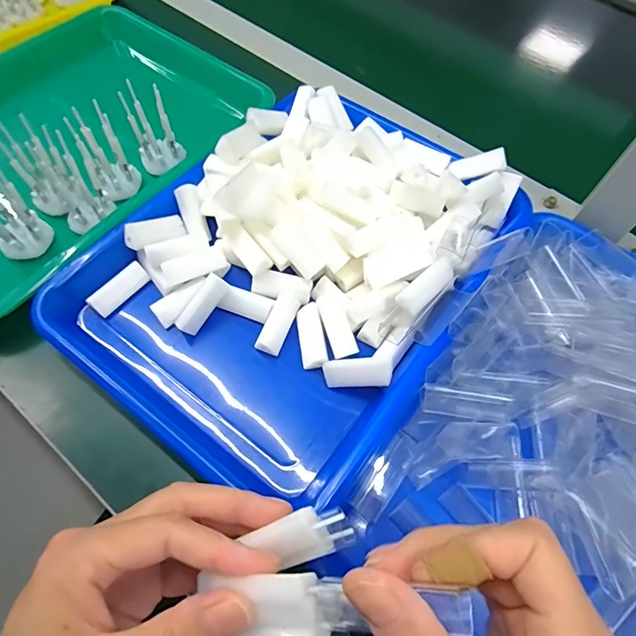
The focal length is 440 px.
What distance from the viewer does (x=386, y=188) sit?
36.2cm

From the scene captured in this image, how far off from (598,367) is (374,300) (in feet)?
0.490

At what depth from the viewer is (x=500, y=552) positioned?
163mm

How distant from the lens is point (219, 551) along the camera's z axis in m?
0.187

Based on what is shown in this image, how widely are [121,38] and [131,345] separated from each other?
0.383 m

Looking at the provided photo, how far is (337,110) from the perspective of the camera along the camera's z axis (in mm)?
412

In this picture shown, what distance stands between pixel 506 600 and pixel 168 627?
133 mm

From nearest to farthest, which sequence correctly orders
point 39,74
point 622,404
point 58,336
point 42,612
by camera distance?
point 42,612
point 622,404
point 58,336
point 39,74

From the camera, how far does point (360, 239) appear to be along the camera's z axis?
1.048 feet

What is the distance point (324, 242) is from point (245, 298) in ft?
0.241

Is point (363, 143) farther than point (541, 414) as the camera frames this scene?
Yes

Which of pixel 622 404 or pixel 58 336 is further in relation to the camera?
pixel 58 336

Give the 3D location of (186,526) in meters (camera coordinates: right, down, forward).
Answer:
(-0.057, 0.090, 0.190)

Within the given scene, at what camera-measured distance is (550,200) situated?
40.2cm

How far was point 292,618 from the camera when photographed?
7.03 inches

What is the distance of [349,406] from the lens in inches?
11.91

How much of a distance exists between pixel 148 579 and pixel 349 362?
0.169 m

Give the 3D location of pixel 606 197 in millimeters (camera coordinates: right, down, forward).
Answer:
(227, -95, 347)

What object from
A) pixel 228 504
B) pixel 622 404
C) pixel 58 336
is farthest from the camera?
pixel 58 336

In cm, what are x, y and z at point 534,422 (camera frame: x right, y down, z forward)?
(13.9, 6.7, 28.3)

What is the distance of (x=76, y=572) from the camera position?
0.175 metres

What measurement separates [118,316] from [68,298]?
0.036 meters

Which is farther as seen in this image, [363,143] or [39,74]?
[39,74]
